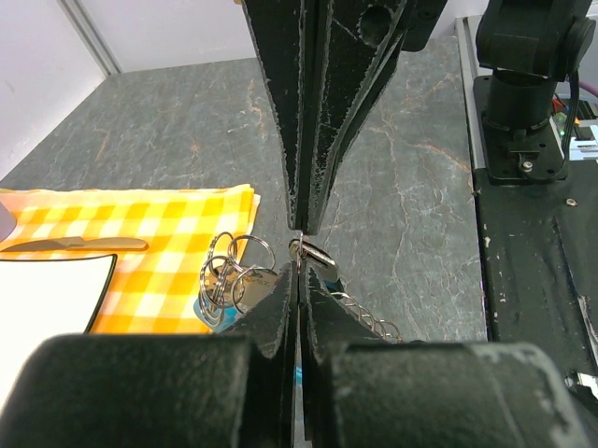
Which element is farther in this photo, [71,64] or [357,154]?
[71,64]

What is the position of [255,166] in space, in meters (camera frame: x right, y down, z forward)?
(-0.063, -0.075, 0.472)

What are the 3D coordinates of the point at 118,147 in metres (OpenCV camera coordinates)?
(-0.294, -0.122, 0.575)

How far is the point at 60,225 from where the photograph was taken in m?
0.468

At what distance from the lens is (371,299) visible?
1.044 ft

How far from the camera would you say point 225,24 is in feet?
2.245

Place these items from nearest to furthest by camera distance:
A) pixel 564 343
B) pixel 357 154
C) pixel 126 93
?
1. pixel 564 343
2. pixel 357 154
3. pixel 126 93

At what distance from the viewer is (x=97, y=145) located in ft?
1.945

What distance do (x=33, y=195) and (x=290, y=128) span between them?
0.564 m

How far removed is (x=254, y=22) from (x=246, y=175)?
0.372 meters

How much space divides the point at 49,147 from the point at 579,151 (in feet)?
2.520

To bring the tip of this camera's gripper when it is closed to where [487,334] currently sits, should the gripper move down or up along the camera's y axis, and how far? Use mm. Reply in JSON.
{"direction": "down", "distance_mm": 66}

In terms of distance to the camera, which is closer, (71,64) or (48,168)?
(48,168)

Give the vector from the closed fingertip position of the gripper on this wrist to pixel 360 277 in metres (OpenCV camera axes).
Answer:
(0.053, 0.029, 0.185)

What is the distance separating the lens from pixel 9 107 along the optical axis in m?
0.623

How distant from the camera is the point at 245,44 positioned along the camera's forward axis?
702 mm

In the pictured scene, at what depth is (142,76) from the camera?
29.23 inches

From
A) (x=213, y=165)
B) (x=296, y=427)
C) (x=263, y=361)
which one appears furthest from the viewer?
(x=213, y=165)

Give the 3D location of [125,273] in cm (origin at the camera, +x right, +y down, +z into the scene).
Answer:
(-19.1, 5.2, 39.0)

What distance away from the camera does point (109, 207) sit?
0.470m

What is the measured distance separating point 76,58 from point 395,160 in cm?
70.9

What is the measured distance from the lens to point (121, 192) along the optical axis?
48.4cm

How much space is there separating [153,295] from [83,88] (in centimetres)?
61.1

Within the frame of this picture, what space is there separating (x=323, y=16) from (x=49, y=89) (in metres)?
0.803

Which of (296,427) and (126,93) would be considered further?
(126,93)

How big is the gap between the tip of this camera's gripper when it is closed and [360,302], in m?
0.186

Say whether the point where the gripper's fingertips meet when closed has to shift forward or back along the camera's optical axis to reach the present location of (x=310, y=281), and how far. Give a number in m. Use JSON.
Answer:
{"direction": "back", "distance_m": 0.027}
